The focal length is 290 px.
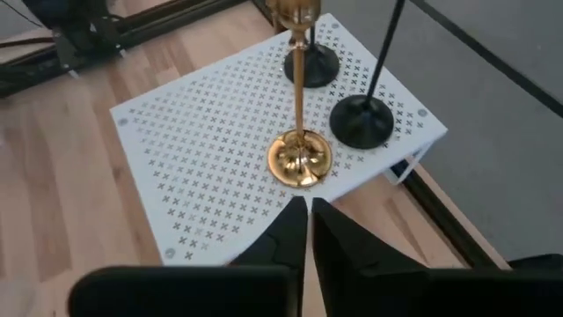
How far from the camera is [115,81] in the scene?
58.0cm

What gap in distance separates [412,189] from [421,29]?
5.789ft

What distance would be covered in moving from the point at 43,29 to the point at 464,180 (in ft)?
5.20

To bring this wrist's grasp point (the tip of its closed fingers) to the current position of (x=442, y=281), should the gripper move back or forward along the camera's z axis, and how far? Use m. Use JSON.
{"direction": "back", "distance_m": 0.074}

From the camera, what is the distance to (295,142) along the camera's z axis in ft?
0.94

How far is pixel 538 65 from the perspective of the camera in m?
1.61

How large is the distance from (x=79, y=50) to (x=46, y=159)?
0.767 ft

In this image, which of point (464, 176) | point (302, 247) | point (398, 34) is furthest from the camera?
point (398, 34)

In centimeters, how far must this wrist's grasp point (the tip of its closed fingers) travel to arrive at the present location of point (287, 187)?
17.9

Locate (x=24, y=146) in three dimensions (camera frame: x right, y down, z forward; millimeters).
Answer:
(-471, -25, 518)

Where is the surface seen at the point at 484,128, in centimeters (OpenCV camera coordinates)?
(101.9, -16.2, 143.4)

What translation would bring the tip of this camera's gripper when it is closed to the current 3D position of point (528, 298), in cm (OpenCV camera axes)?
(2.1, -0.1, -7.3)

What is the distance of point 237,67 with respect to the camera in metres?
0.37

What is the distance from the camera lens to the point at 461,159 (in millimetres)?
1359

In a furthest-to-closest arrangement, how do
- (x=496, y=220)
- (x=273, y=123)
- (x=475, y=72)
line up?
(x=475, y=72)
(x=496, y=220)
(x=273, y=123)

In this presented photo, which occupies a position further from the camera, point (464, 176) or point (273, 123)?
point (464, 176)

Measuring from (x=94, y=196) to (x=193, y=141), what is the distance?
266 mm

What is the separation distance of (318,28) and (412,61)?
152.8cm

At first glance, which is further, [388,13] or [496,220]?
[388,13]

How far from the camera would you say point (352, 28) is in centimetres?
184.0

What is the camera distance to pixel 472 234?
1.291ft

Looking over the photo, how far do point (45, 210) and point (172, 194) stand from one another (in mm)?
321

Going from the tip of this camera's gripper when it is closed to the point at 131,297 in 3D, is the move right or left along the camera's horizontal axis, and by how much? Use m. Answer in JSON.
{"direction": "left", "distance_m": 0.029}

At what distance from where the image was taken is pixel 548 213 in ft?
3.99

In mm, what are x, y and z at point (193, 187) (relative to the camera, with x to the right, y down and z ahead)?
(-90, 28, 293)

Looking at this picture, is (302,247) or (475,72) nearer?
(302,247)

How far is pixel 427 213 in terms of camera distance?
1.392 feet
